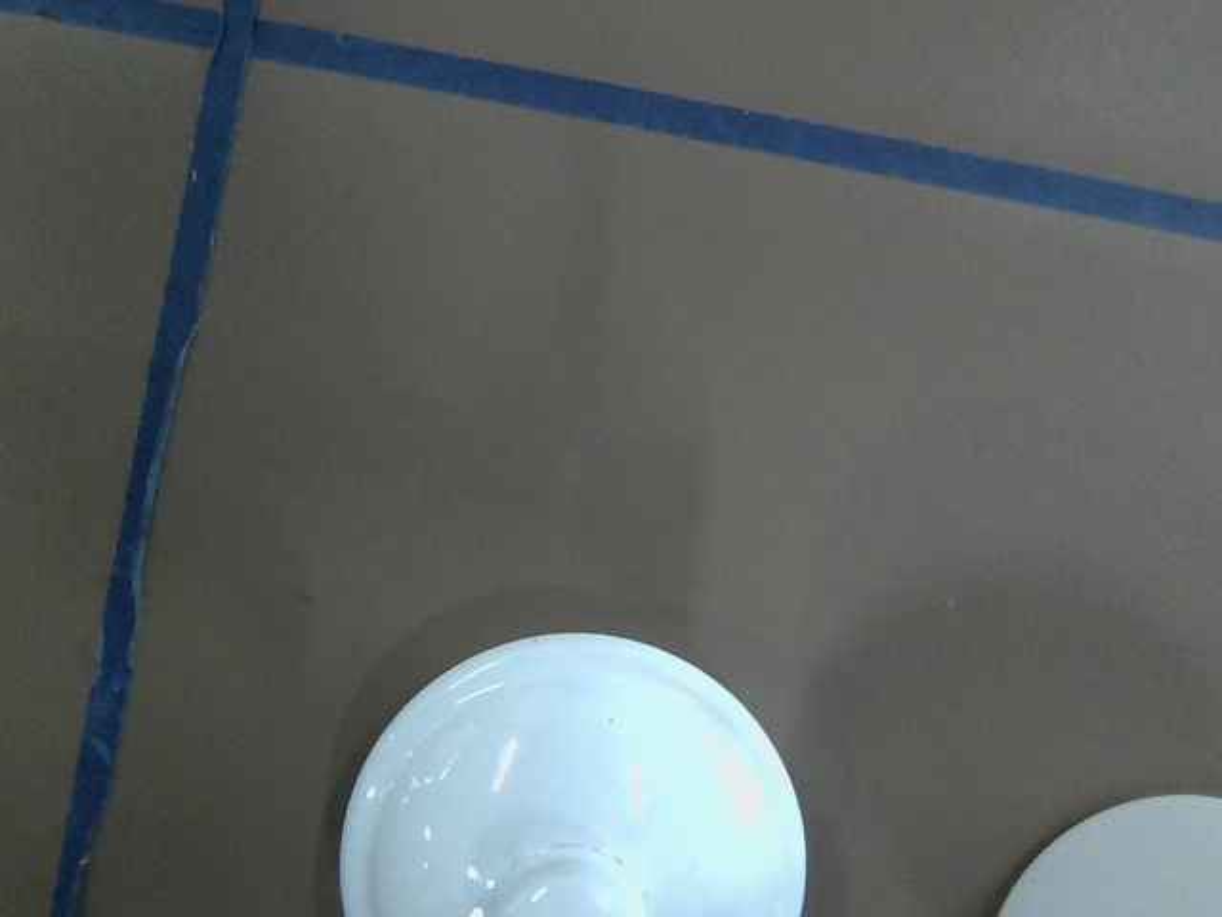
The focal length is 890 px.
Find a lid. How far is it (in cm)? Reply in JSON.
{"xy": [573, 784], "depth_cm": 19.7}
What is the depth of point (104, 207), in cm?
21.4
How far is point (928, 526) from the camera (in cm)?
21.9
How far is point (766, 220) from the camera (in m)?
0.218
